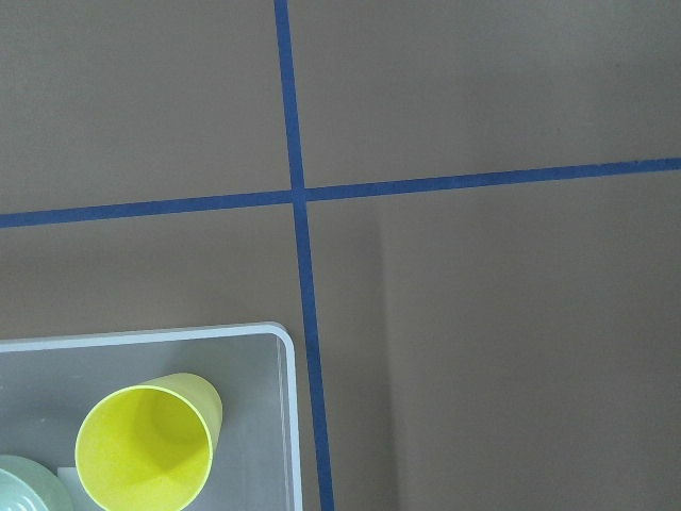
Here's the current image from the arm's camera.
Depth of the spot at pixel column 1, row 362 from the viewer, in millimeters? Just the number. 358
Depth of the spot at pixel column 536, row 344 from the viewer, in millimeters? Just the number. 380
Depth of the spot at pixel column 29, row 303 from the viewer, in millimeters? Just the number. 360
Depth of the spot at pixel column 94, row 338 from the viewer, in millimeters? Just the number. 350
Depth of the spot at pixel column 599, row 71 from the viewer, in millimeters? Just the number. 384
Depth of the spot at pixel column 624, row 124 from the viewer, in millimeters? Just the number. 385
